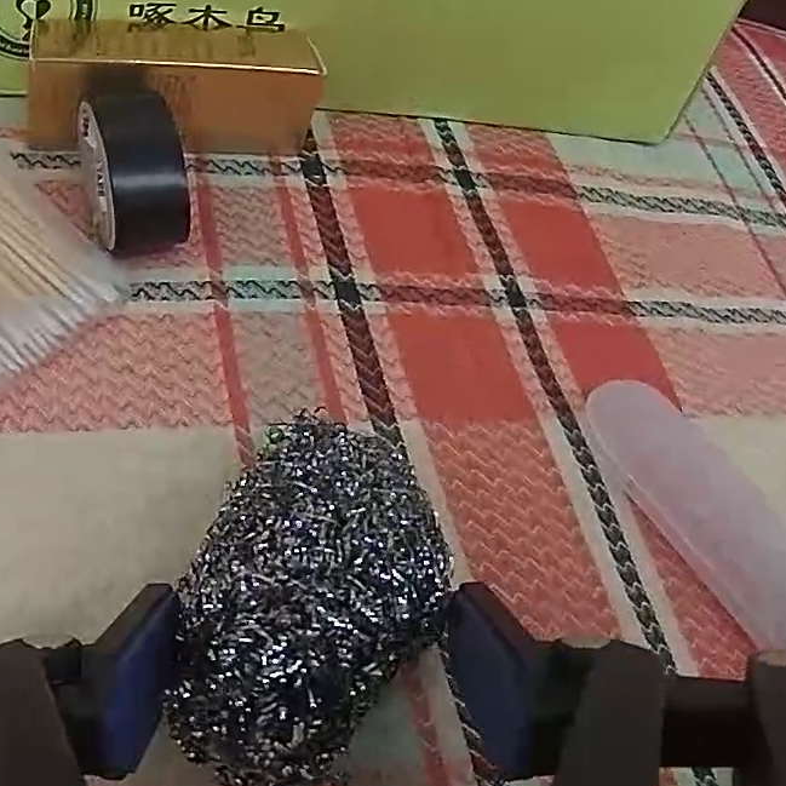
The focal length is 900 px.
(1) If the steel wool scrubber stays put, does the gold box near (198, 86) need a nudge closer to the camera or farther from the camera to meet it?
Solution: closer
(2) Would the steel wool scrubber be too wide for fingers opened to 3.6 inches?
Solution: no
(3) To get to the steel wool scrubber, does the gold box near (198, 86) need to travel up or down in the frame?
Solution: down
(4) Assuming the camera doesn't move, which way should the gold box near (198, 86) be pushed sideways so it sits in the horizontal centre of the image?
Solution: right
